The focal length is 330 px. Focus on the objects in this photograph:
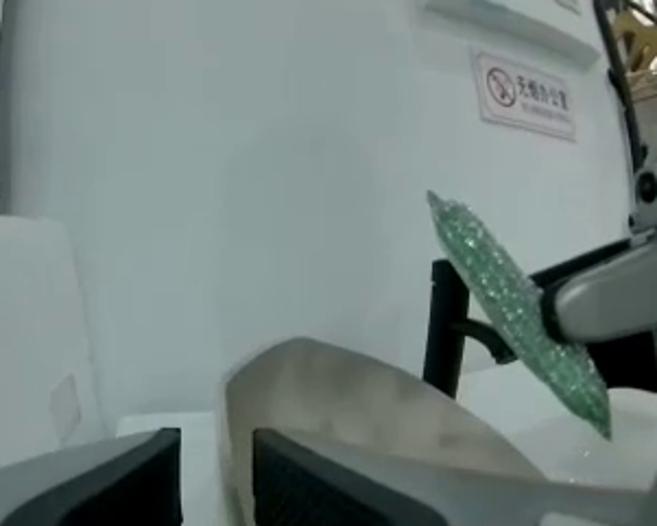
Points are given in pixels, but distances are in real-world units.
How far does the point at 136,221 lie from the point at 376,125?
12.59 inches

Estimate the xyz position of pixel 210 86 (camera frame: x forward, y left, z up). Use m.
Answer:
(0.341, 0.126, 0.211)

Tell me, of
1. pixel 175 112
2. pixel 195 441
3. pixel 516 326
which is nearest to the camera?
pixel 516 326

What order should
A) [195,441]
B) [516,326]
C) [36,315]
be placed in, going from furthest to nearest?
1. [195,441]
2. [36,315]
3. [516,326]

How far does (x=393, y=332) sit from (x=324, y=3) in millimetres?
447

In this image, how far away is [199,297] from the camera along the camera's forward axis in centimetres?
34.7

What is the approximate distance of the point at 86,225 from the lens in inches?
11.54

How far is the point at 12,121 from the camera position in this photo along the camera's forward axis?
249 mm

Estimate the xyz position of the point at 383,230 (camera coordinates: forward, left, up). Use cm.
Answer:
(42.8, -6.9, 4.1)

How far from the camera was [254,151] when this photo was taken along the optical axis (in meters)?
0.364

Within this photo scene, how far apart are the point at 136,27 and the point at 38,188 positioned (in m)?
0.233

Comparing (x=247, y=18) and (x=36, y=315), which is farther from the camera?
(x=247, y=18)

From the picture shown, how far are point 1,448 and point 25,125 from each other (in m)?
0.351

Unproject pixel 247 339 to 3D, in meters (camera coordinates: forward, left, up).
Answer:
(0.371, 0.091, -0.090)

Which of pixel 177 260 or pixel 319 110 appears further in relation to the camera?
pixel 319 110

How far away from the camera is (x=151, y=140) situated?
318mm

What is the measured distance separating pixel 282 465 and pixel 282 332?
30.9 cm

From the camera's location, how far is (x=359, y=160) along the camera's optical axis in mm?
413

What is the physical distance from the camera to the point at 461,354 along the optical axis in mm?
347

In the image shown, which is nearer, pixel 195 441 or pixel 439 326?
pixel 195 441

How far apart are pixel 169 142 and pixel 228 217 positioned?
0.109 metres

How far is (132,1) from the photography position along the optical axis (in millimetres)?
295

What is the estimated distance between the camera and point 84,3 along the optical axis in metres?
0.271
